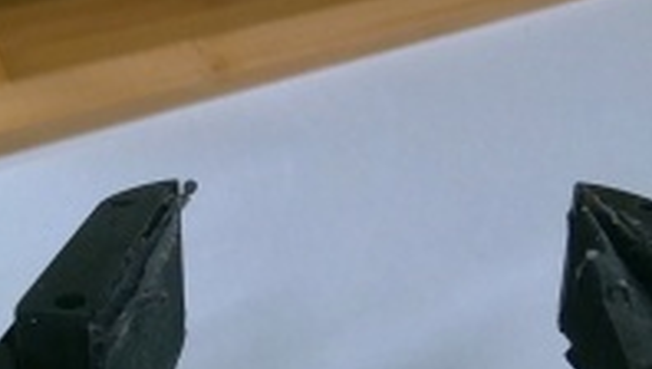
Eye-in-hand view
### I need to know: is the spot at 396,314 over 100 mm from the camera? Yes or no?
yes

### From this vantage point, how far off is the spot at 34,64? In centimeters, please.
22.6 cm

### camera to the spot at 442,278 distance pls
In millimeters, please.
190 mm

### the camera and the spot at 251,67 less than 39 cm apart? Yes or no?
yes

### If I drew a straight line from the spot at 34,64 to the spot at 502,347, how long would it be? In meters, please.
0.164 m

